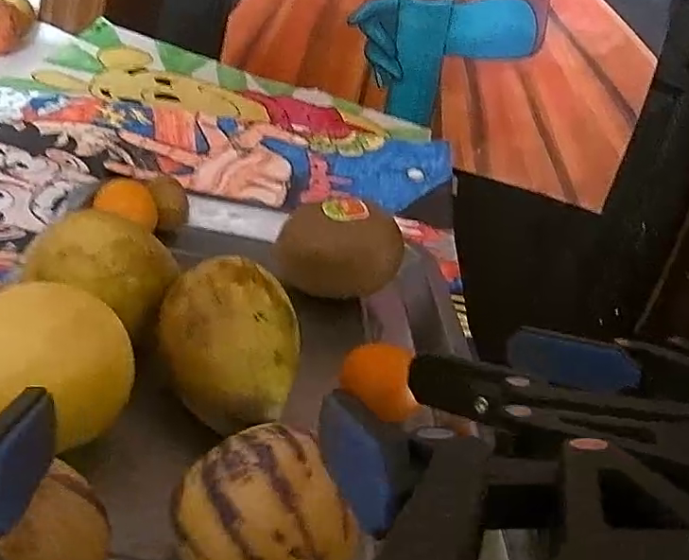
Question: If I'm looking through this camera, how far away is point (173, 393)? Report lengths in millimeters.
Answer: 250

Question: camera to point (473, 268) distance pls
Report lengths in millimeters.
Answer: 1026

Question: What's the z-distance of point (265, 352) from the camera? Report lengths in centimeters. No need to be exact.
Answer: 23

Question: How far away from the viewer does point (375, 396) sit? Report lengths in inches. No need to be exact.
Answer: 10

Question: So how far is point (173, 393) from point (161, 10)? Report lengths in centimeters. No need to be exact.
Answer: 76

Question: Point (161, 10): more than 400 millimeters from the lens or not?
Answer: yes

